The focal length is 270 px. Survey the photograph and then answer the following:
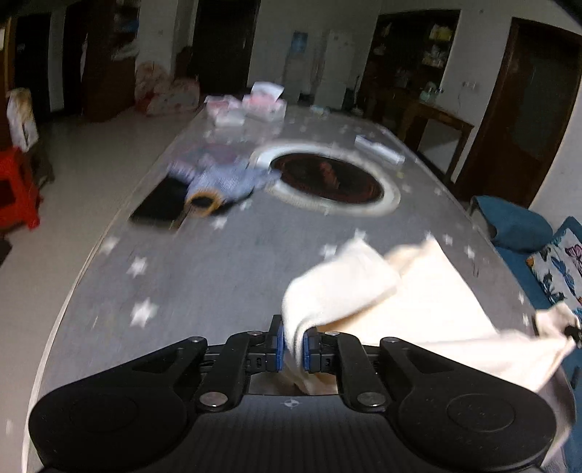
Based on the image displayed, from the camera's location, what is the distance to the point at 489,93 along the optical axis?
1.626 meters

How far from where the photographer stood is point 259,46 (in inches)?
140.94

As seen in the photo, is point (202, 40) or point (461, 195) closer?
point (461, 195)

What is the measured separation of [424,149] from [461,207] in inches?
106.05

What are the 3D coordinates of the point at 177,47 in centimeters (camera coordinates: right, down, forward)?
(-173.4, -312.7, 288.1)

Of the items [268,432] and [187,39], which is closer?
[268,432]

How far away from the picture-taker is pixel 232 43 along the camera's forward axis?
3431 mm

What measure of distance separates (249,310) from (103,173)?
6.892 ft

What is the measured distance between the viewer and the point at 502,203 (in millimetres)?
1076

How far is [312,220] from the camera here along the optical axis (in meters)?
0.399

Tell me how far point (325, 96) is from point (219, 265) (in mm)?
4589

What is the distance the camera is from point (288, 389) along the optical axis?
0.656 feet

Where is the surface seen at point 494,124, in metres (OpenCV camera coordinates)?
(1.812, -1.175, 1.701)

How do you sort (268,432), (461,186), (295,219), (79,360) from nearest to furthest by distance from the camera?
(268,432), (79,360), (295,219), (461,186)

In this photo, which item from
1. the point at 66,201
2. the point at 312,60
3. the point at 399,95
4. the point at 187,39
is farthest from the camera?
the point at 312,60

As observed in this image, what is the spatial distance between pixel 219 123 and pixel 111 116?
3.323m

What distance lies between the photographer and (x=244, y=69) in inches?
150.11

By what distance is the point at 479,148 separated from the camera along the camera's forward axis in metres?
1.888

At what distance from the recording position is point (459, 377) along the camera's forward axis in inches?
2.42

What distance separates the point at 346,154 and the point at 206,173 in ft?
1.318

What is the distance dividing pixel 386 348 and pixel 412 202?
502mm

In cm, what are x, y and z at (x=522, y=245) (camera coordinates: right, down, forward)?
(123.4, -5.5, 106.4)

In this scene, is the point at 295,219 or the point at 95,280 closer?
the point at 95,280
